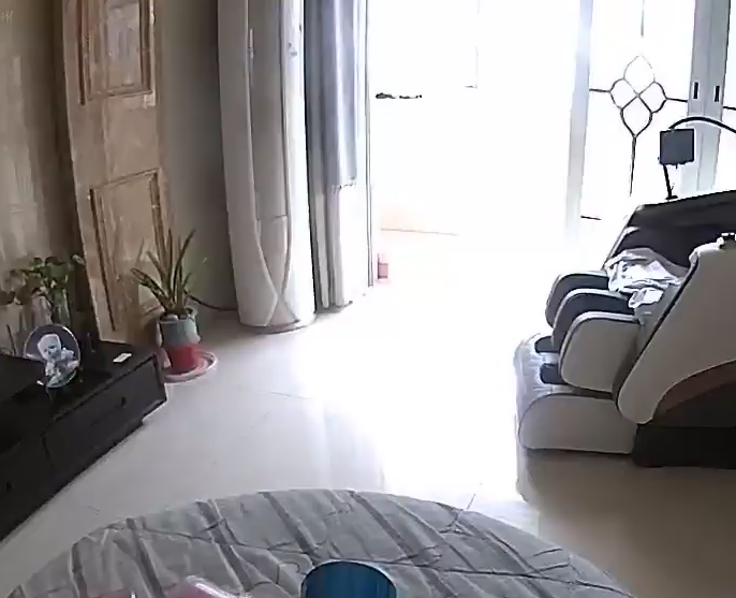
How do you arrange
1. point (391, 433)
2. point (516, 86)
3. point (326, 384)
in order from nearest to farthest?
point (391, 433) < point (326, 384) < point (516, 86)

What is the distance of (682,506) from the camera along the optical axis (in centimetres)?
155.2

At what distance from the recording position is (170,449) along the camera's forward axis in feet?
6.486

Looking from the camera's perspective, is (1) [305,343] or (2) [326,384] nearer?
(2) [326,384]

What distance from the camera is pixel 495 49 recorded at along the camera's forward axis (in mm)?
3228

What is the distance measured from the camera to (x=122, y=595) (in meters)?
0.377

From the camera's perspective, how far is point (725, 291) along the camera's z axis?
1450 mm

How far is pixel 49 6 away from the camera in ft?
6.337

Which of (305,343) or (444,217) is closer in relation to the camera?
(305,343)

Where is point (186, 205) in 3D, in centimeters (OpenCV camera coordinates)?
(-77.7, -41.6, 274.7)

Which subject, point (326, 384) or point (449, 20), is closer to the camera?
point (326, 384)

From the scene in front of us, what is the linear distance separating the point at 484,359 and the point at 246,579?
207.5 cm

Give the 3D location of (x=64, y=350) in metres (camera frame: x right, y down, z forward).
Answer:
(-0.944, 0.116, 1.904)

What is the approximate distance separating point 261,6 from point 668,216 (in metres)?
1.734

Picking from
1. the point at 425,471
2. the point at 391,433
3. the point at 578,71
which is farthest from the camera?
the point at 578,71

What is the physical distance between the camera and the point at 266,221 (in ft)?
8.999

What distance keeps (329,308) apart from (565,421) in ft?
4.917

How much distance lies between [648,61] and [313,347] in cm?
180.3

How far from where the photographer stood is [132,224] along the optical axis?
239.7cm

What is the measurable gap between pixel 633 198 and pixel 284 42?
1.570 metres

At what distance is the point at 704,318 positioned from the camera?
1491 millimetres

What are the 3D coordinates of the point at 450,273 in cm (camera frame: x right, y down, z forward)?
(42.4, -13.7, 345.7)

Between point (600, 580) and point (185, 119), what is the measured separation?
102.88 inches
